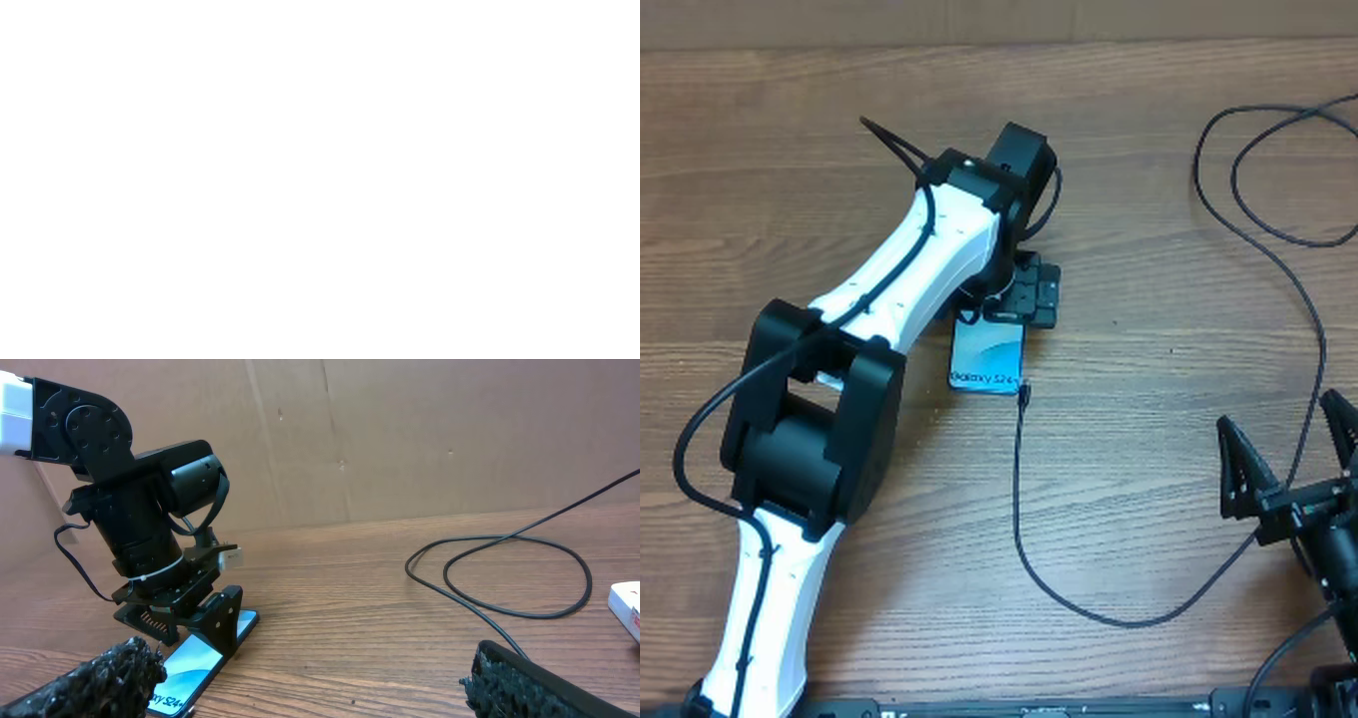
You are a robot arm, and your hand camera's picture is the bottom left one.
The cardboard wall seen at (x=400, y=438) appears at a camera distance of 56.0cm.
